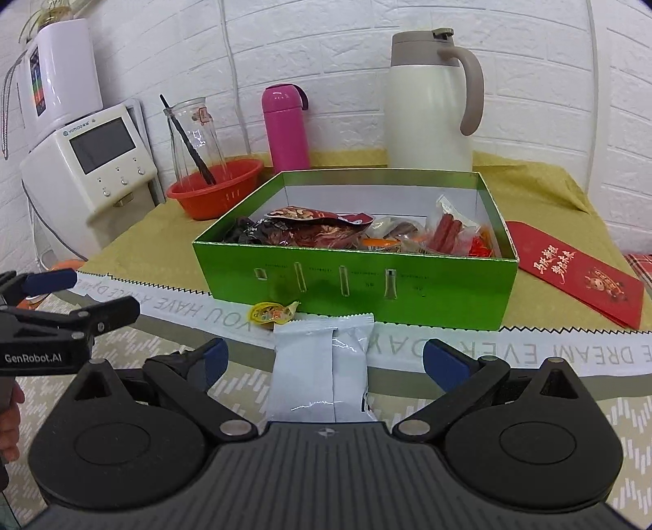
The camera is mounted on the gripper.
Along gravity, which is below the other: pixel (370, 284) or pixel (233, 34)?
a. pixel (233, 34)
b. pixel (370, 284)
b
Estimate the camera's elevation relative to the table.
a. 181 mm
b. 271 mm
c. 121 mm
a
